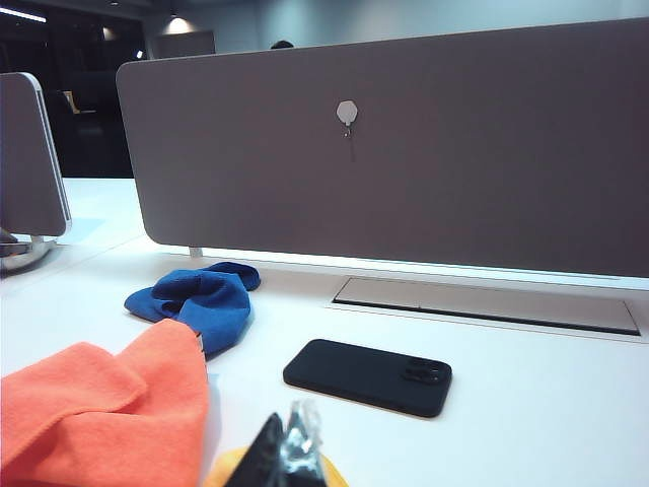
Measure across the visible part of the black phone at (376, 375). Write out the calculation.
True span ≈ 16.3 cm
Edges: (294, 357), (446, 392)
Span in pixels = √((446 − 294)² + (392 − 357)²) = 156 px
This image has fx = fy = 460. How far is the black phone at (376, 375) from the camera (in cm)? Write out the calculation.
Depth = focal length × true span ÷ span in pixels = 460 × 16.3 ÷ 156 = 48.1 cm
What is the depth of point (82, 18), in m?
4.52
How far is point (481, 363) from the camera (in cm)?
49.1
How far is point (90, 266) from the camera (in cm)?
84.8
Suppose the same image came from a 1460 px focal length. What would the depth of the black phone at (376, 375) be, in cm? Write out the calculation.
Depth = focal length × true span ÷ span in pixels = 1460 × 16.3 ÷ 156 = 152.6 cm
